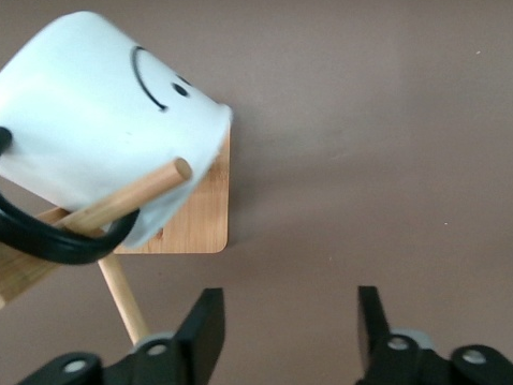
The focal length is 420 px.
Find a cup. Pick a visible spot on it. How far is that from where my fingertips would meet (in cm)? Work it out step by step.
Where the fingertips would meet: pixel (291, 308), depth ≈ 16.4 cm
Cup: pixel (96, 114), depth ≈ 16.5 cm
Ahead = object depth − fingertip depth = 16.5 − 16.4 = 0.1 cm
Right of the fingertips ≈ -7.8 cm
Down from the fingertips ≈ -7.7 cm
Straight-line distance = √(ahead² + right² + down²) = √(0.1² + (-7.8)² + (-7.7)²) = 11.0 cm
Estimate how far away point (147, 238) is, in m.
0.180
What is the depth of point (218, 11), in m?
0.466
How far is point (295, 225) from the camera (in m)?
0.492
